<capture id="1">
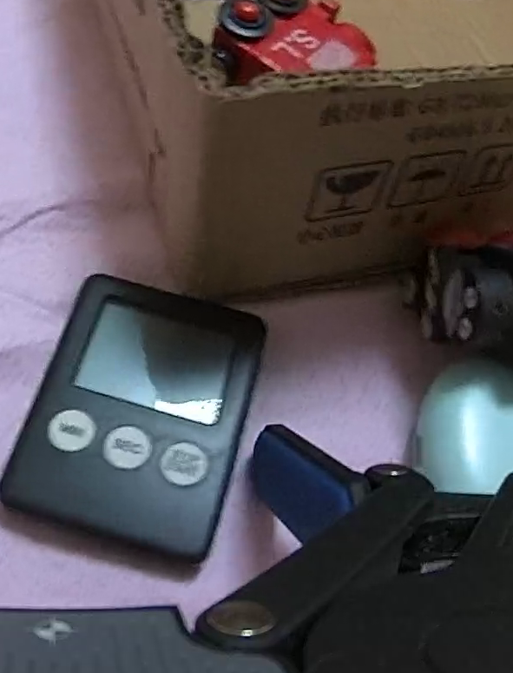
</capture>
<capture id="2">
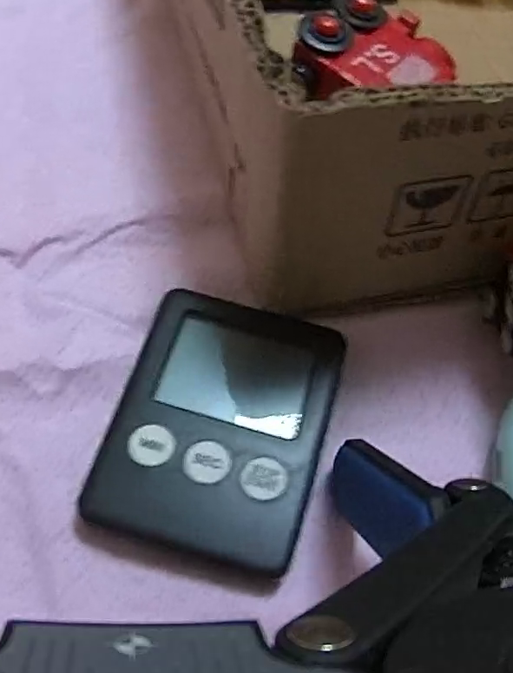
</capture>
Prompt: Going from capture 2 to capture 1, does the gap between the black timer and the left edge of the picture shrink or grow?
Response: shrink

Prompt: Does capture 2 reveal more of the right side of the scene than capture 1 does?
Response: no

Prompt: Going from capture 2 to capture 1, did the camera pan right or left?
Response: right

